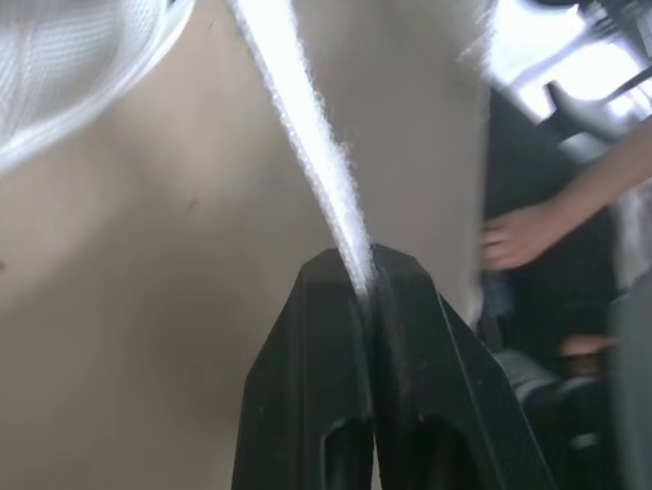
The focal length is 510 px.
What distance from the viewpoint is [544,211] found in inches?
35.56

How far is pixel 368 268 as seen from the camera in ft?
0.255

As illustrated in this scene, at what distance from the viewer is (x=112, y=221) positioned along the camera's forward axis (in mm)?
108

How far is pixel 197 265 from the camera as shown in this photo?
0.382 feet

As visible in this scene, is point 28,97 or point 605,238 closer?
point 28,97

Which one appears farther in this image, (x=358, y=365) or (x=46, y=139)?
(x=46, y=139)

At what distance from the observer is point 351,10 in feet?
0.703

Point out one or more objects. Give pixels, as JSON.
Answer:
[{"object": "strap", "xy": [297, 130]}]

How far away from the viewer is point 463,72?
0.257 metres

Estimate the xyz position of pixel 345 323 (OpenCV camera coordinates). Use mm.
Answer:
(3, 10, 68)

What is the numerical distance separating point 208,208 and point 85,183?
30 mm

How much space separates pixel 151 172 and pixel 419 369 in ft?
0.277

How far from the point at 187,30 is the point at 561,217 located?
882 mm

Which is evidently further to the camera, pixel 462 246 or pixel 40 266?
pixel 462 246

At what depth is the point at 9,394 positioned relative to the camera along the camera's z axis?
8.3 centimetres

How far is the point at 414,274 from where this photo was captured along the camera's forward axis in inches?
2.99

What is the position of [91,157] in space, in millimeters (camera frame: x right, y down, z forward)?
(-52, -20, 111)

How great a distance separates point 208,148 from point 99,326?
57mm
